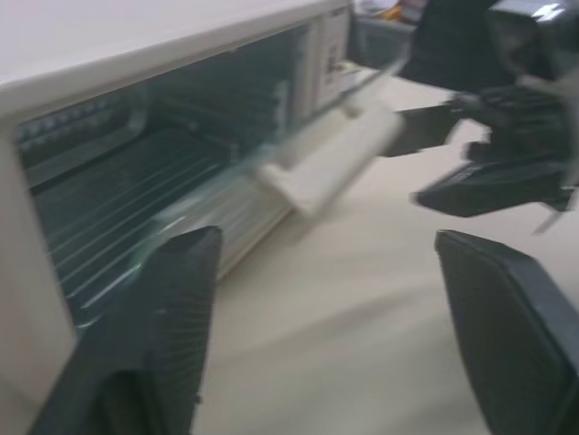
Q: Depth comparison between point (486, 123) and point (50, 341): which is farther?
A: Point (486, 123)
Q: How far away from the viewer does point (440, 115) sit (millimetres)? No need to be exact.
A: 301 mm
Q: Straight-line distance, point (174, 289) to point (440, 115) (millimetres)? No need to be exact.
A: 275 mm
